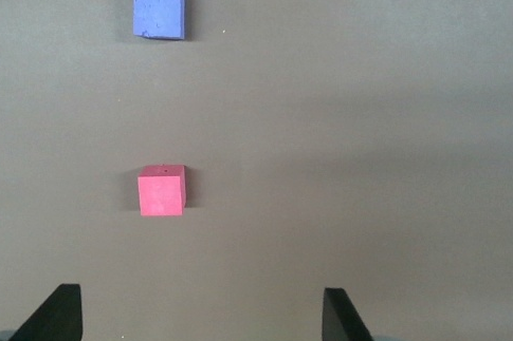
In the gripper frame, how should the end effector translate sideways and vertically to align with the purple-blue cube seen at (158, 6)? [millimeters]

Aligning the claw with the purple-blue cube seen at (158, 6) in the gripper frame takes 81 millimeters to the left and 222 millimeters up.

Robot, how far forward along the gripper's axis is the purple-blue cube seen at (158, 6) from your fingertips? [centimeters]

Moving straight along its axis, the tool tip reaches the level of the purple-blue cube seen at (158, 6) after 38 centimeters.

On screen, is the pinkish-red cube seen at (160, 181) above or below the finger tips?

The pinkish-red cube seen at (160, 181) appears above the finger tips in the image.

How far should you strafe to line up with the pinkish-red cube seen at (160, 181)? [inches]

The side-to-side move that centers the gripper on the pinkish-red cube seen at (160, 181) is 3 inches to the left.

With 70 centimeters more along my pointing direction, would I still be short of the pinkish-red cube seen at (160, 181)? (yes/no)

no

